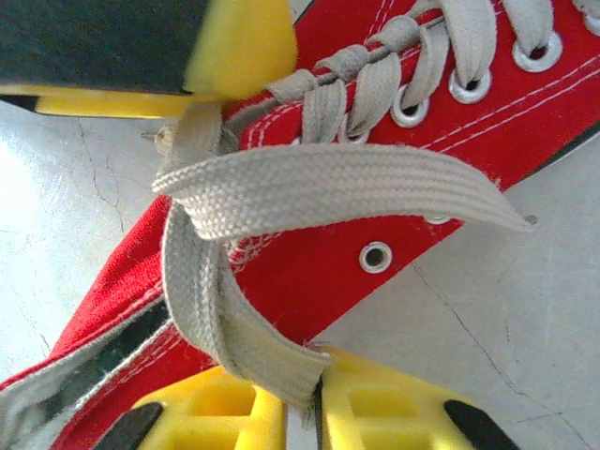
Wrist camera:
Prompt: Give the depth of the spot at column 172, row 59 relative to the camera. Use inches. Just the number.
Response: 2.4

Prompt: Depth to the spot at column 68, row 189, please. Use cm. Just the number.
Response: 17.2

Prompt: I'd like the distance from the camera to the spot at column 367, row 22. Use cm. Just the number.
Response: 10.3

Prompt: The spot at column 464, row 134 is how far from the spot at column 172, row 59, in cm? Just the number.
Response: 6.5

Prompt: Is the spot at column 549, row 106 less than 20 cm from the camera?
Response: Yes.

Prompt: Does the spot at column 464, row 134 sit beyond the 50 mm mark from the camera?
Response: Yes.

